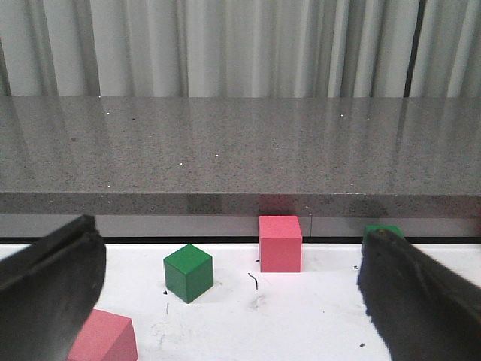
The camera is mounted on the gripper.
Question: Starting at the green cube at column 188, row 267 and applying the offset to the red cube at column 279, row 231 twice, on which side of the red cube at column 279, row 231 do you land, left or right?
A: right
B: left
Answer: A

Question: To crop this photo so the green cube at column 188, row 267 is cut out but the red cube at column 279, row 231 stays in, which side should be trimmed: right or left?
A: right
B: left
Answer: B

